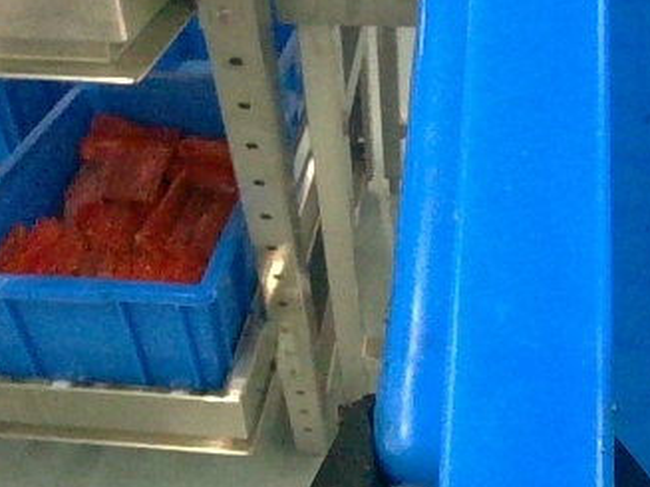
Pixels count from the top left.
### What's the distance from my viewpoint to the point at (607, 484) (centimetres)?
6.8 centimetres

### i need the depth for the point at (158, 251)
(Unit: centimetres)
107.3 centimetres

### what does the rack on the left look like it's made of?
it looks like it's made of metal.

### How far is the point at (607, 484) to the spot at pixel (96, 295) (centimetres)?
86.5 centimetres

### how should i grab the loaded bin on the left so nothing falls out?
keep it level, hold the rim

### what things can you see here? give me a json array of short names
["blue bin with red items", "red packets or pieces", "metal rack", "large blue object in front"]

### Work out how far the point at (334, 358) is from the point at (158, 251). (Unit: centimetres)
28.3 centimetres

